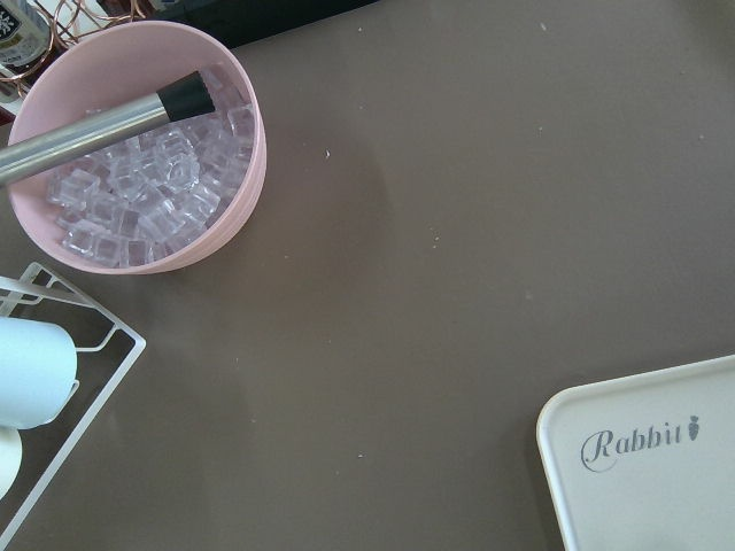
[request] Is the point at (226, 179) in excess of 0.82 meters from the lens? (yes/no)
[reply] no
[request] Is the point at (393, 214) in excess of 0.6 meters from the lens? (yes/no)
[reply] no
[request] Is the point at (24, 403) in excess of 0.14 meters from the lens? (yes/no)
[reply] yes
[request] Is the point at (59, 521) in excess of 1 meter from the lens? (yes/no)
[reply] no
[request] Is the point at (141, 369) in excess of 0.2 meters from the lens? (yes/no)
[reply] yes
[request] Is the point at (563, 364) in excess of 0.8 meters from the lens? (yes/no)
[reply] no
